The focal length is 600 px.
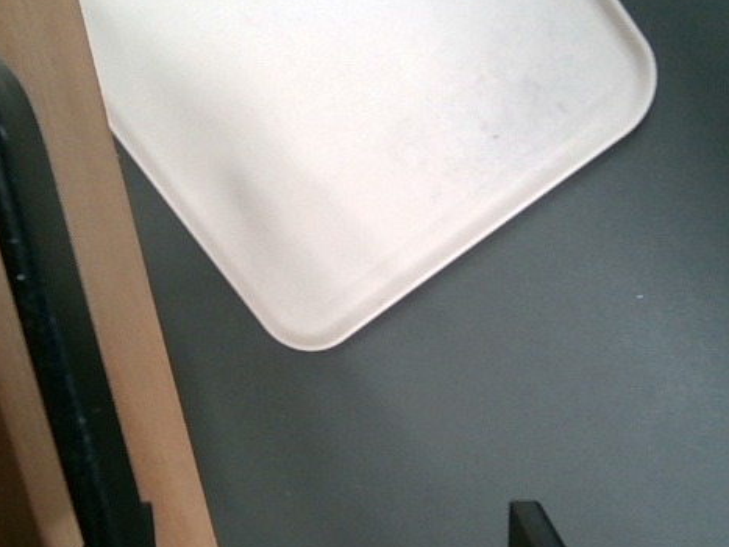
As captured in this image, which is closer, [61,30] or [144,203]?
[61,30]

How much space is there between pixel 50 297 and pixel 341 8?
29.9 centimetres

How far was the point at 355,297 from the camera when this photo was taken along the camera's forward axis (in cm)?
37.3

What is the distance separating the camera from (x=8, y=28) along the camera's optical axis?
169 mm

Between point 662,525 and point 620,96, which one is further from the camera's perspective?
point 662,525

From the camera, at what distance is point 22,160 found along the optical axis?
98mm

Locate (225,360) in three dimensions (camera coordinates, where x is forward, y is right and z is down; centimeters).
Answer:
(39.0, -9.1, 5.7)

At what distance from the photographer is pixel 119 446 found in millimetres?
110

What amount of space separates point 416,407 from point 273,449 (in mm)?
99

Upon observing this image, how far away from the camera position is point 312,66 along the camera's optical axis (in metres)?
0.356

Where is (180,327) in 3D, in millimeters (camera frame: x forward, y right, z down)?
(390, -120, 35)

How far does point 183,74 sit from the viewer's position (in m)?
0.364

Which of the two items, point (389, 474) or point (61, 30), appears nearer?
point (61, 30)

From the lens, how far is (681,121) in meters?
0.341

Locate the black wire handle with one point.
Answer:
(44, 355)

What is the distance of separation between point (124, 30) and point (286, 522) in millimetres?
330

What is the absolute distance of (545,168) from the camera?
0.351 metres

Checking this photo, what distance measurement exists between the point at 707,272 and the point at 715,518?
0.158m
